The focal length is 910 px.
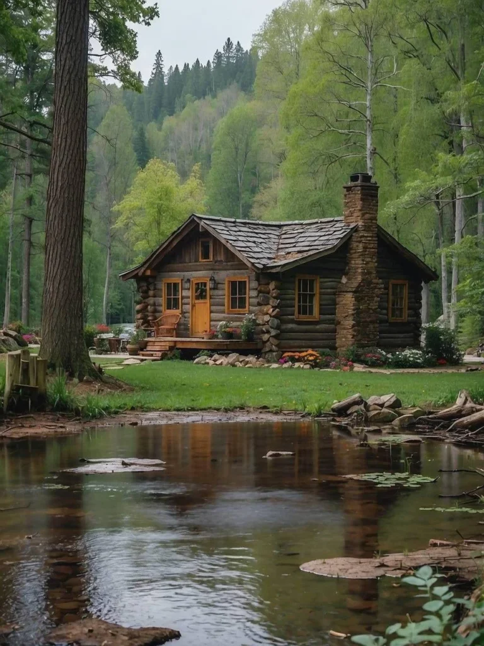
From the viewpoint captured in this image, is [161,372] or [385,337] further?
[385,337]

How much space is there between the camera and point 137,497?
27.7ft

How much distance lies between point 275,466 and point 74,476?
2303mm

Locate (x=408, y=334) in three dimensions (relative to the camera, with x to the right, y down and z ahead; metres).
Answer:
(6.17, 0.41, 33.78)

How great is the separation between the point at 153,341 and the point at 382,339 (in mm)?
8162

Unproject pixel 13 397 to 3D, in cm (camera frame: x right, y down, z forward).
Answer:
(-364, 119, 1455)

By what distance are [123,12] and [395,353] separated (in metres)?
13.8

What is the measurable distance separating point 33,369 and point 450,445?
6.62 metres

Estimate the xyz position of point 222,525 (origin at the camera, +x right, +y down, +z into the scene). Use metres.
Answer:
(-0.15, 1.61, 7.23)

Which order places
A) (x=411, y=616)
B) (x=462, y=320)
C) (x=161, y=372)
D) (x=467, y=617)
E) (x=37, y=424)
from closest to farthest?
(x=467, y=617) < (x=411, y=616) < (x=37, y=424) < (x=161, y=372) < (x=462, y=320)

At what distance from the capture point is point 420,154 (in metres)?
41.7

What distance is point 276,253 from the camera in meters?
31.5

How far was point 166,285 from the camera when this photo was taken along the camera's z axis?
34250 mm

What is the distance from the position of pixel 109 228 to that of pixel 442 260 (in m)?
41.2

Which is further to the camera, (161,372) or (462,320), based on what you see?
(462,320)

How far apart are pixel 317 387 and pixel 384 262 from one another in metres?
13.2

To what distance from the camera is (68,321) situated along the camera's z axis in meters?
18.5

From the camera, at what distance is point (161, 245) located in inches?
1314

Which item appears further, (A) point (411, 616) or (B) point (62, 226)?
(B) point (62, 226)

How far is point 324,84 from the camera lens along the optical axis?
144 ft

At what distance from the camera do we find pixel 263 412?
53.0 ft

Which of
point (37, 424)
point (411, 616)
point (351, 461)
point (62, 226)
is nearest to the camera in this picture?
point (411, 616)

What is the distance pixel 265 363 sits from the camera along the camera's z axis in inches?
1147
